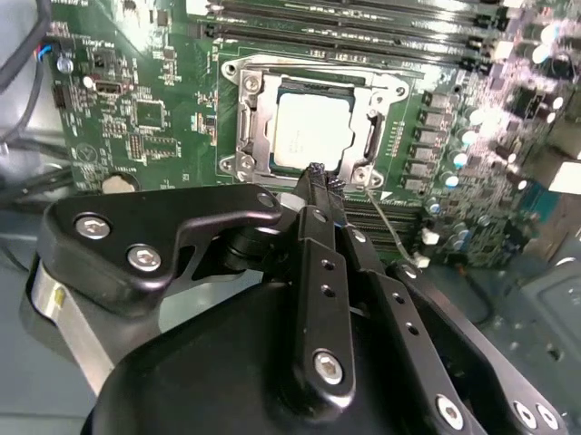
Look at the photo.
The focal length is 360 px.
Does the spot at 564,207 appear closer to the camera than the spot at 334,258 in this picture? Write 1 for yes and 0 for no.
0
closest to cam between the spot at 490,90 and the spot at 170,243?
the spot at 170,243
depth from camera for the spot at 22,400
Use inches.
about 6.0 inches
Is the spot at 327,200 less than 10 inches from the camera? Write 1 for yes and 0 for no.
1
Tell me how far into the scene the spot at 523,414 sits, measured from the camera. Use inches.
about 3.0 inches
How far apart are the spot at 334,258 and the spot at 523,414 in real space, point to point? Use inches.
about 2.1 inches
